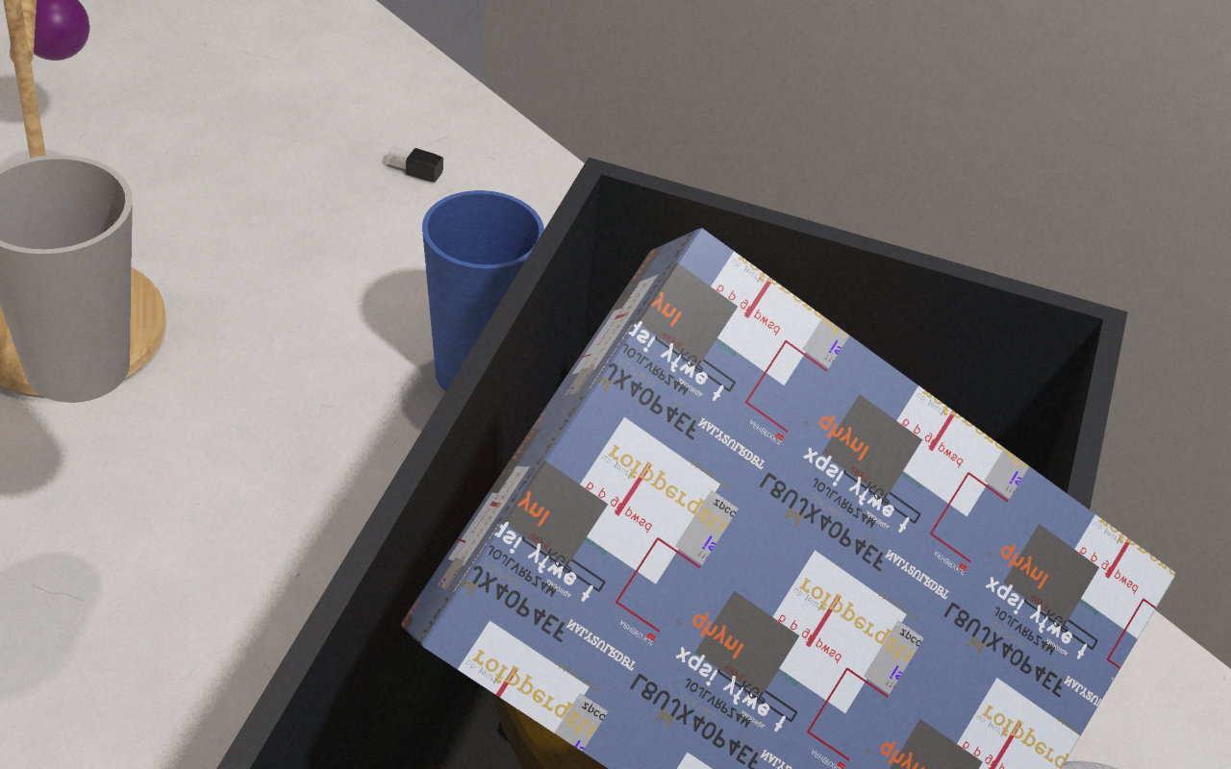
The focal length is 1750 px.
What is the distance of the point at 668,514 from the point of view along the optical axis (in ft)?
1.848

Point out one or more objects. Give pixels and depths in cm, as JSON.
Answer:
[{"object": "plug", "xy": [416, 162], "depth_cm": 115.4}, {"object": "box", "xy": [779, 555], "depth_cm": 57.1}]

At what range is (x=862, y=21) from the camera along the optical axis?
141.6 cm

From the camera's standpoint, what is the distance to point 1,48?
1.223 metres

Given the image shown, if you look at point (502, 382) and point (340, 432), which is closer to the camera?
point (502, 382)

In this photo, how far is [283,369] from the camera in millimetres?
1024

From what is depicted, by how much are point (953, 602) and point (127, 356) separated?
426mm

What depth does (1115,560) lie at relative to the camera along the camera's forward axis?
1.962 feet

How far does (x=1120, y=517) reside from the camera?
4.684ft

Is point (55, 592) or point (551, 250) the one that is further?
point (55, 592)

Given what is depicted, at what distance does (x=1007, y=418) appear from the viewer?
84.2 centimetres

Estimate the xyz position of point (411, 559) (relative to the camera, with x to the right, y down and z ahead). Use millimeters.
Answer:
(-82, 70, 700)

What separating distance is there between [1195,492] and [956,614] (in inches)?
33.10

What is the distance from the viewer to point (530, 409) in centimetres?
83.1

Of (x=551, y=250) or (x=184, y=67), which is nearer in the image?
(x=551, y=250)

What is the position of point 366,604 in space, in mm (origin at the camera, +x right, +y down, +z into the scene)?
(-93, 82, 656)

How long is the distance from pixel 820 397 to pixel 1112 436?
88.5cm

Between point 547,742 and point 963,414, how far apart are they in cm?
27.8
